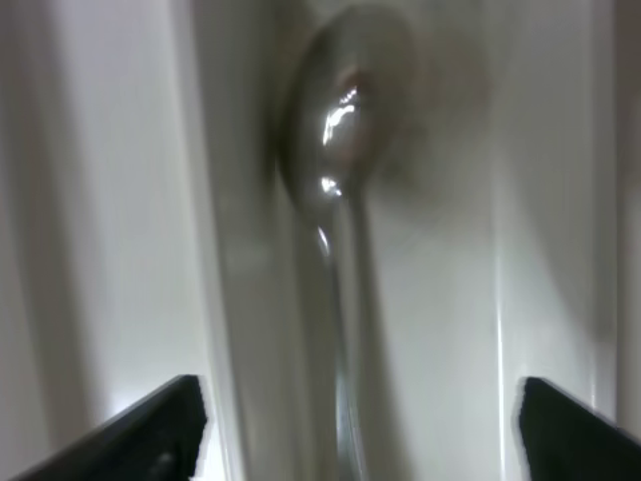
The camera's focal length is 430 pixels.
Measured sideways from the fingers, the position of the spoon is 0.5 cm to the left.
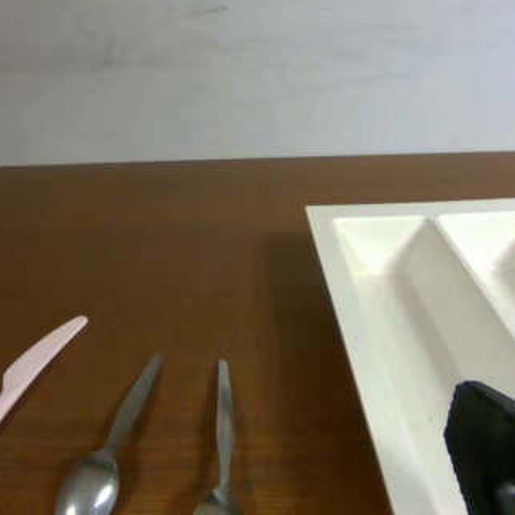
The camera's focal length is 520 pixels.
Measured sideways from the fingers, the position of the spoon near column 80, row 488 is 6.4 cm to the left.
